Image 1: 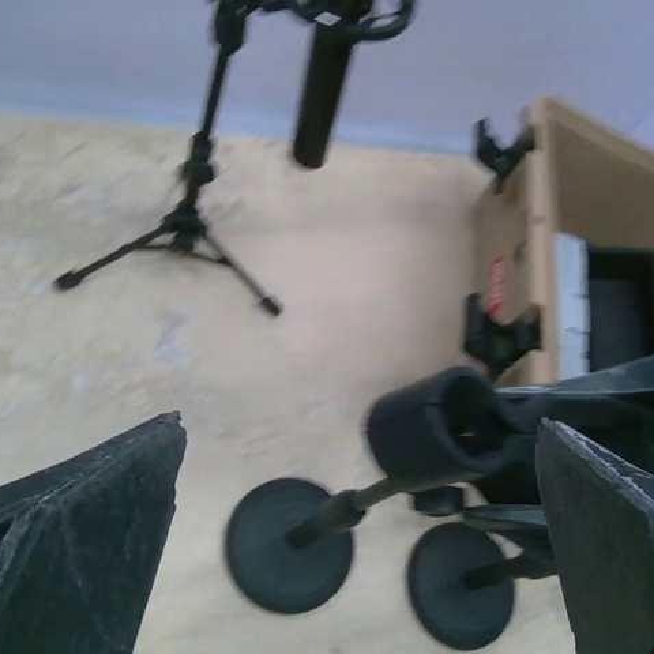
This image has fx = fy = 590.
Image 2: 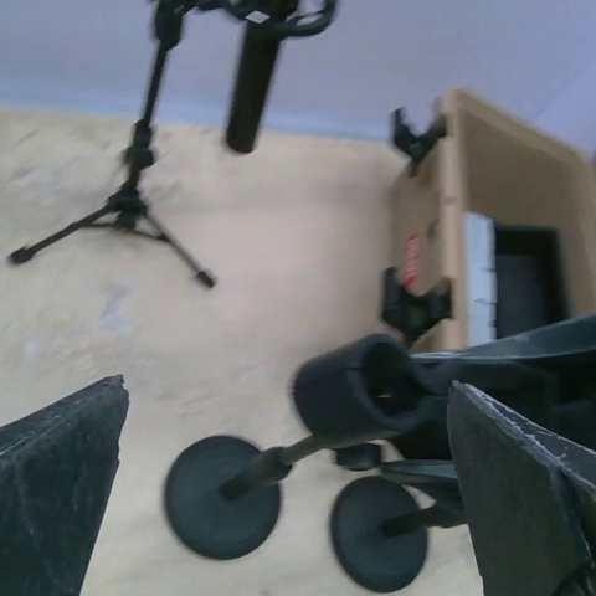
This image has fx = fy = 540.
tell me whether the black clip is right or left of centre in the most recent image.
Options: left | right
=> right
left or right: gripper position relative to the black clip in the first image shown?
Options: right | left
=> left
